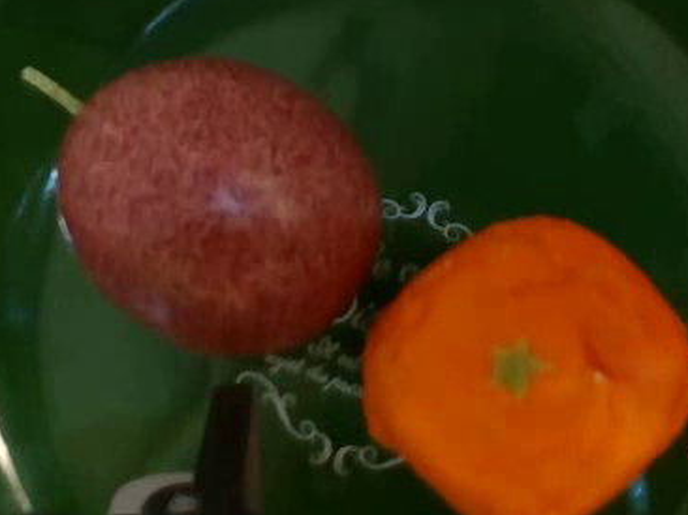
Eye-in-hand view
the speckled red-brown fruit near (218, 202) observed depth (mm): 204
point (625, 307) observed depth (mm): 207
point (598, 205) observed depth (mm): 250
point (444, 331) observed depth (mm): 210
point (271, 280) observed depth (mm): 208
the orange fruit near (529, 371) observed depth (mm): 205
